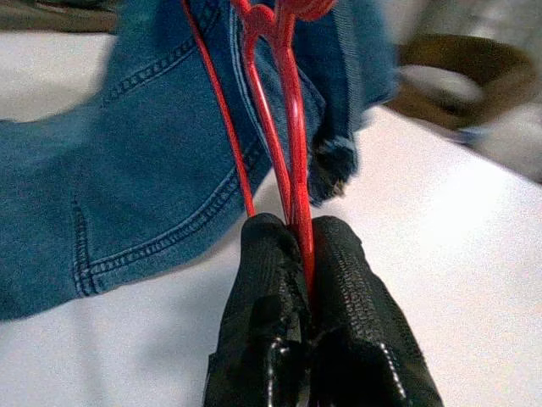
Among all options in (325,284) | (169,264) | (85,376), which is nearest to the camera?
(325,284)

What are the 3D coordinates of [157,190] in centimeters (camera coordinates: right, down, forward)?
(-7.3, -0.6, 22.4)

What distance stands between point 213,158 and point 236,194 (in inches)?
1.00

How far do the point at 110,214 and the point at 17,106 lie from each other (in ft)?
0.673

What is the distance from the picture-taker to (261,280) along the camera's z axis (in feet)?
0.202

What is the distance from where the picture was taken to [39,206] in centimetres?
23.1

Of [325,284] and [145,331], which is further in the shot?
[145,331]

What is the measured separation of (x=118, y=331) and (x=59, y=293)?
0.147ft

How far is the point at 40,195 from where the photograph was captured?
236 millimetres

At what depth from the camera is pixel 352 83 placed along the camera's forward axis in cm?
19.0

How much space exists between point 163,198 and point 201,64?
0.086m

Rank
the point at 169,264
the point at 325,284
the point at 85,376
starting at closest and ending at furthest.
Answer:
the point at 325,284 → the point at 85,376 → the point at 169,264

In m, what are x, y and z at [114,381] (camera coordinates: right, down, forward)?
(-0.076, 0.089, 0.168)

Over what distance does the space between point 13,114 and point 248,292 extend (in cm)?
37.3

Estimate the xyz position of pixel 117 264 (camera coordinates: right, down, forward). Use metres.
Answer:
(-0.096, 0.041, 0.217)

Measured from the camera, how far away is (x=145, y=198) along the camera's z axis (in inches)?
8.89

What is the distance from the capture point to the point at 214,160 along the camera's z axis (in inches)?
8.22

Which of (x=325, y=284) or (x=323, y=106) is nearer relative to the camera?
(x=325, y=284)

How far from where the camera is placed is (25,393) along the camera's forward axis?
6.18 inches

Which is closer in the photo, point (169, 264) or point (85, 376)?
point (85, 376)

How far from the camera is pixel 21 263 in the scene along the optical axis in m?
0.203

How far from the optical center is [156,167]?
22.2 centimetres

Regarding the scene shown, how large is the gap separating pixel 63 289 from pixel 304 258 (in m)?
0.185
